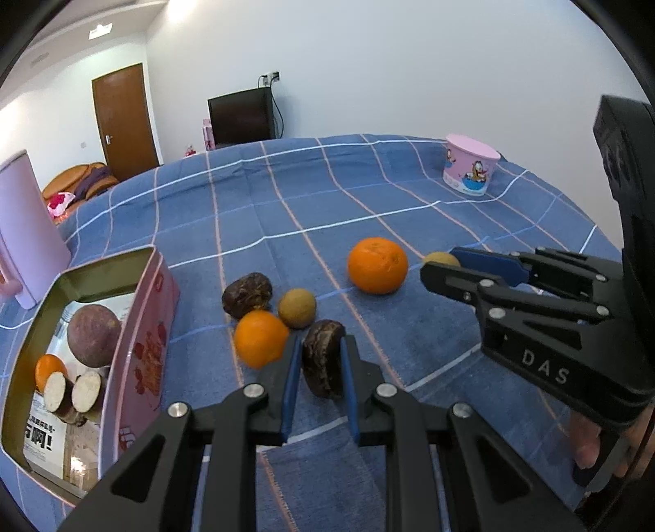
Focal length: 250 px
I'm curious how wide the orange at <378, 264> is. Measure in millimetres. Number only.
Answer:
46
Depth-wise, the dark wrinkled fruit at <321, 351> or the pink cup at <471, 161>: which comes first?
Answer:
dark wrinkled fruit
Tell me the distance from the viewpoint to the orange at <378, 264>. Measure in millimetres. Number only.
Answer:
173
